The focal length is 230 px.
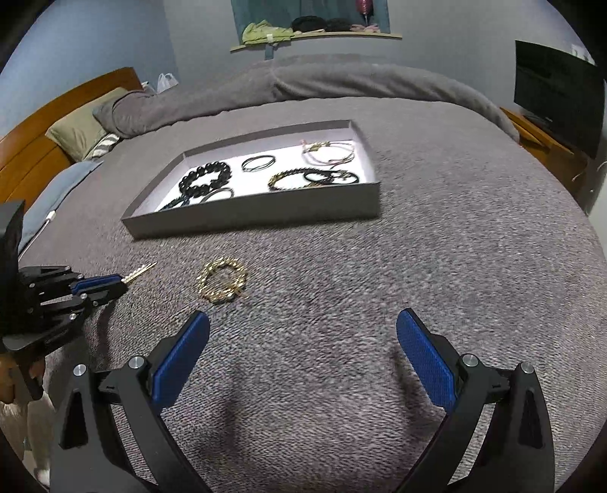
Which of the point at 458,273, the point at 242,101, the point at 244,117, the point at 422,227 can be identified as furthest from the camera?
the point at 242,101

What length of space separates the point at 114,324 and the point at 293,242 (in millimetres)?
190

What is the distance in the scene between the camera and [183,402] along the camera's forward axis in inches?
4.76

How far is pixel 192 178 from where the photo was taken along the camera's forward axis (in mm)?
325

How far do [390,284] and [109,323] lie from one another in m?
0.252

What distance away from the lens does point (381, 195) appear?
8.69 inches

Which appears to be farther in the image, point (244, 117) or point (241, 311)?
point (244, 117)

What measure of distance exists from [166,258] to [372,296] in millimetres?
192

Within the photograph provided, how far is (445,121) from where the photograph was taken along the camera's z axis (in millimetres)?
387

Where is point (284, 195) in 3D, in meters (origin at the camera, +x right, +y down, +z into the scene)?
(-0.014, -0.045, 0.192)

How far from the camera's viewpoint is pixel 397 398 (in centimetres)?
10.9

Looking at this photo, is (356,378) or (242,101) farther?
(242,101)

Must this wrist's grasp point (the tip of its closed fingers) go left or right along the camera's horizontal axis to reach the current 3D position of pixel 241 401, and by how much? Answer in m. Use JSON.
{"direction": "left", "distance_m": 0.038}

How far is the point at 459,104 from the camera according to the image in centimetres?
48.6

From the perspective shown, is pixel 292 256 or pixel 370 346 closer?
pixel 370 346

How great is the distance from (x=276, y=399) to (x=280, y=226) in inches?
5.64

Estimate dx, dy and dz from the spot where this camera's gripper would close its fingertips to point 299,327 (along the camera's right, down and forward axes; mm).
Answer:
(-2, 15, 18)

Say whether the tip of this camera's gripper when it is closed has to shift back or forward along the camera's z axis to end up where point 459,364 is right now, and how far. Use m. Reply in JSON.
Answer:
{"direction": "back", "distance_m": 0.068}

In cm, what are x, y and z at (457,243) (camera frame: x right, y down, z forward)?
(13.0, -0.4, 16.2)

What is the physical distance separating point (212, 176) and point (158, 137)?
61.1 cm

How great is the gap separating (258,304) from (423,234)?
5.58 inches

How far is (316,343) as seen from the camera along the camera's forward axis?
140 millimetres

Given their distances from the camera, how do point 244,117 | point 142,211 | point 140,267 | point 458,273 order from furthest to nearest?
point 244,117
point 142,211
point 140,267
point 458,273

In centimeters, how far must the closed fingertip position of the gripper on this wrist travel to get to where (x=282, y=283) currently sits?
4.4

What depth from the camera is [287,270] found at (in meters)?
0.176

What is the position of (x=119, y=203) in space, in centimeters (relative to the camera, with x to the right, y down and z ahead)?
(-36.2, -9.1, 35.8)

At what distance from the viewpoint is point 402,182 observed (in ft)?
0.761
